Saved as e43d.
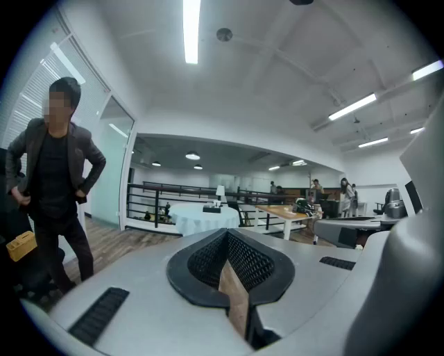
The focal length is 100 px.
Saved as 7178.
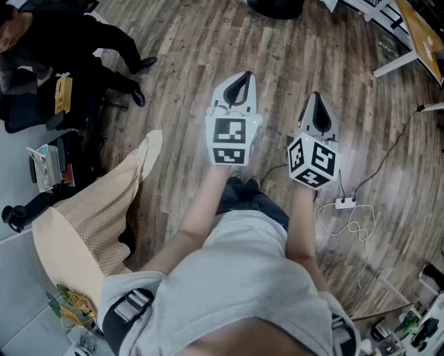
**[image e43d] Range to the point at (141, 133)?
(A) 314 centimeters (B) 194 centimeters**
(B)

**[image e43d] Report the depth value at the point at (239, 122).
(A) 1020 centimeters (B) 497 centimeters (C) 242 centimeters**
(C)

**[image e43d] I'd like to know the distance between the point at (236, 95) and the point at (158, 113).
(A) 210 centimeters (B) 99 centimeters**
(A)

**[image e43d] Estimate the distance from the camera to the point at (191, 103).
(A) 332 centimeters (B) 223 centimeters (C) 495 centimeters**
(B)

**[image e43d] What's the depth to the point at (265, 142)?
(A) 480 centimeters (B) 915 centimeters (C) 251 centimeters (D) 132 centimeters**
(C)

